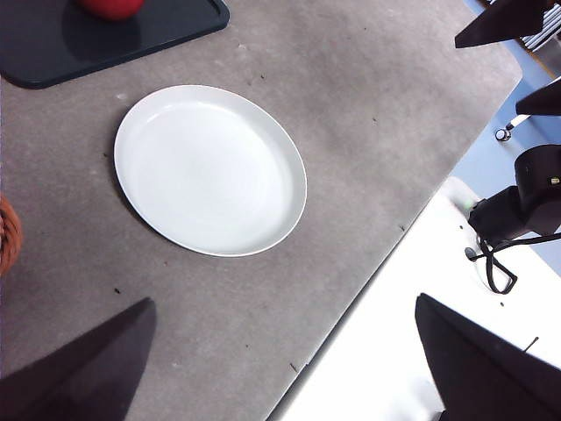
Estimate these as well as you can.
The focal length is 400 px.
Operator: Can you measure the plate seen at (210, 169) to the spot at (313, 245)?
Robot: 5.1 inches
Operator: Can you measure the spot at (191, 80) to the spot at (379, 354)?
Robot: 13.7 inches
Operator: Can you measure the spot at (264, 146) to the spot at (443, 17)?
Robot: 22.9 inches
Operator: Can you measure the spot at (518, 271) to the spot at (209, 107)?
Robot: 18.0 inches
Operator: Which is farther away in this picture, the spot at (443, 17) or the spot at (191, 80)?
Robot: The spot at (443, 17)
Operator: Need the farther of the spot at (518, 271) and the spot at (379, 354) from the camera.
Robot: The spot at (518, 271)
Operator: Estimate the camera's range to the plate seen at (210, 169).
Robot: 15.5 inches
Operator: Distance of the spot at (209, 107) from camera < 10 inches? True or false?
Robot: False
